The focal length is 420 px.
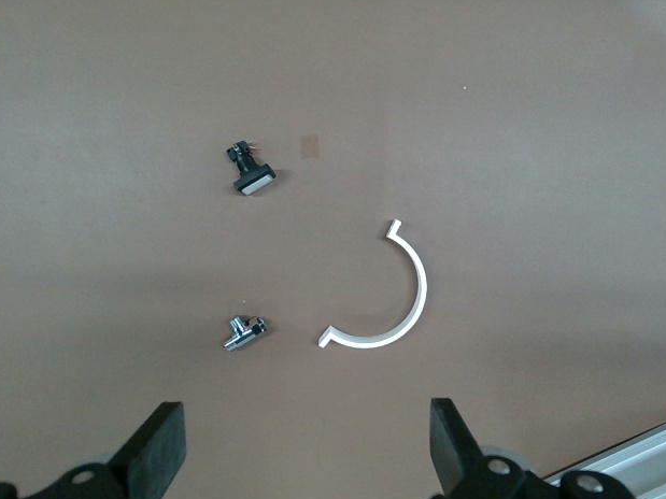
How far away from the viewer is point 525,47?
533 millimetres

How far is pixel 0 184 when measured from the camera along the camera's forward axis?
21.66 inches

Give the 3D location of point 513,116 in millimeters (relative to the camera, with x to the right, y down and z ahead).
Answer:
(236, -173, 540)

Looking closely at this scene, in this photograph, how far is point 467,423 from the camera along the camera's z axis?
57.3 cm

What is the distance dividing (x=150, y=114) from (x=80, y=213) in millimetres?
162

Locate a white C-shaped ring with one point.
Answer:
[421, 298]

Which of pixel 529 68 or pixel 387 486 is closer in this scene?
pixel 529 68

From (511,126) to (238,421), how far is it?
1.775 feet

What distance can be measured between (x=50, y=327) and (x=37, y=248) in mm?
108

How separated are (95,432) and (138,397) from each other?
0.081 m

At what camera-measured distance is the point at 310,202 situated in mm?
550

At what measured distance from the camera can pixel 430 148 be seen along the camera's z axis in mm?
544

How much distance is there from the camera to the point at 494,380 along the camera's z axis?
568mm

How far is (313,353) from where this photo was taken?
0.566 m

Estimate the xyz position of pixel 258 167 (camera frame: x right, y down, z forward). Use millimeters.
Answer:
(-94, -104, 530)

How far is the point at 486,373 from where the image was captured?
56.7 cm
